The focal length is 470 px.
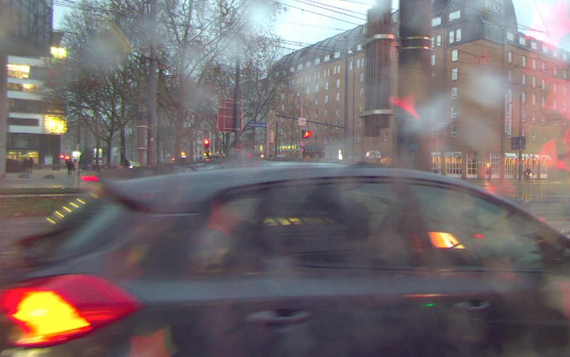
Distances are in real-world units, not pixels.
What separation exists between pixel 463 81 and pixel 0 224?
65.8 meters

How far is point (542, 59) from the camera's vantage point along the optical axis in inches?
2936

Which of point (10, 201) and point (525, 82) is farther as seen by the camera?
point (525, 82)

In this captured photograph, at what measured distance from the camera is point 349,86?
237 inches

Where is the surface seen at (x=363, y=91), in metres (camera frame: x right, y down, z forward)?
(1.03, -1.09, 5.94)

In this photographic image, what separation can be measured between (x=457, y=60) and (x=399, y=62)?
6754 cm

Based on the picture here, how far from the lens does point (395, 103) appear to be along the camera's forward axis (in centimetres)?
583

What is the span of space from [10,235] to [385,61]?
8.31 meters

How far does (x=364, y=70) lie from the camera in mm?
5903

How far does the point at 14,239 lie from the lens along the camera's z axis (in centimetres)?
968

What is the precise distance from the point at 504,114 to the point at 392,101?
68.8 m

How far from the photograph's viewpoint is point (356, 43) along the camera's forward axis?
19.4ft

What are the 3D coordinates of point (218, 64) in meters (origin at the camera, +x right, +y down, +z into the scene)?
(-5.63, -9.39, 40.37)

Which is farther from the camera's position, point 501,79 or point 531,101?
point 531,101

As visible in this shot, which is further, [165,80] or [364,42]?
[165,80]

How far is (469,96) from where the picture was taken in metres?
65.5

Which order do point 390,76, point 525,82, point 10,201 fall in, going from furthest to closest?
point 525,82, point 10,201, point 390,76

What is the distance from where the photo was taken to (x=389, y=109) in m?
5.89

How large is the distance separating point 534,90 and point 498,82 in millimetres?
11341

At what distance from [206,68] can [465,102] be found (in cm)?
4492

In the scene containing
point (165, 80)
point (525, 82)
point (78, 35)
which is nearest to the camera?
point (78, 35)

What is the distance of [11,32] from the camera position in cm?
3417

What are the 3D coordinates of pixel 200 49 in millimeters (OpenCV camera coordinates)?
(-5928, -8888, 33618)
